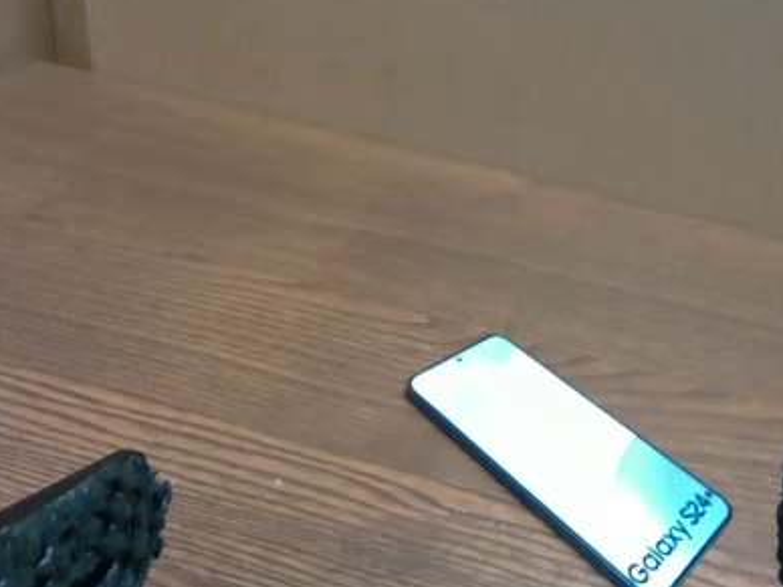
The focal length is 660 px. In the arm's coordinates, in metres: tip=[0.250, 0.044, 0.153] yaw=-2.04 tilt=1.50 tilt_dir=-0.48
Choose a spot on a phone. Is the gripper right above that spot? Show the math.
Phone: at (632, 509)
Where the gripper would land: below the picture
Error right in the picture ≈ 0.102 m
Error up in the picture ≈ 0.133 m
Picture right, in the arm's axes = (cos(yaw), sin(yaw)) = (cos(-2.04), sin(-2.04)) = (-0.452, -0.892)
Picture up, in the arm's axes = (-sin(yaw), cos(yaw)) = (0.892, -0.452)
Move = error right × picture right + error up × picture up = 0.102 × (-0.452, -0.892) + 0.133 × (0.892, -0.452) = (0.073, -0.151) m
Goal = tip + move = (0.250, 0.044) + (0.073, -0.151) = (0.323, -0.107) m
Length of the move = √(0.073² + (-0.151)²) = 0.168 m
Lined up (within 0.02 m)? 0.168 ≥ 0.02, so no
